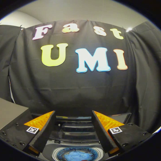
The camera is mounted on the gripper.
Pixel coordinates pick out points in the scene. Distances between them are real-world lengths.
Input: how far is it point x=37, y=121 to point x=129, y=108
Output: Just about 1001 millimeters.
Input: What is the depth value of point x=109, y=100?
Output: It's about 708 millimeters away.
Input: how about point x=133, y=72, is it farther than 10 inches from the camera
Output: yes
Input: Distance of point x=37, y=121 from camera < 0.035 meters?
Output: no
